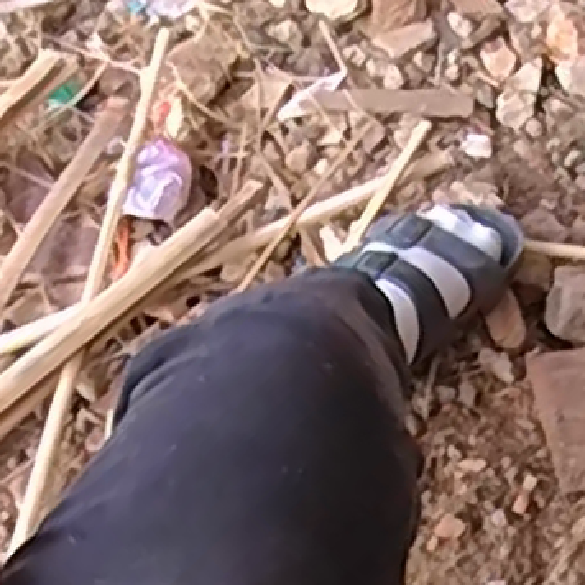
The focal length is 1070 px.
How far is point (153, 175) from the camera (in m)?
0.958
